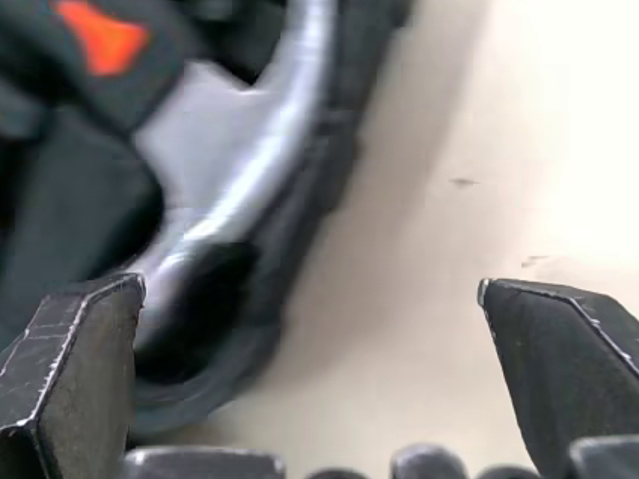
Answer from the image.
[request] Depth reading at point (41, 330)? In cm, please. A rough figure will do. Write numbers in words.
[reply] Seven centimetres.
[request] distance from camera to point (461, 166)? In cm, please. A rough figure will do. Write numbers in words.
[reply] Fourteen centimetres.
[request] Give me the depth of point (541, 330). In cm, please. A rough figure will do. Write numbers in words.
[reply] Nine centimetres.
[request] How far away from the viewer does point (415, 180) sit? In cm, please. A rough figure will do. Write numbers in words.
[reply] Fourteen centimetres.
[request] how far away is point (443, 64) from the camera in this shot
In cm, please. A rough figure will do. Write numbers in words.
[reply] Fourteen centimetres.
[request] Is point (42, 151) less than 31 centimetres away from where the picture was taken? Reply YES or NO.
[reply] YES.
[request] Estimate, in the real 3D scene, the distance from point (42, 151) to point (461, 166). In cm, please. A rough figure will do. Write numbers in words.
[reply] Nine centimetres.
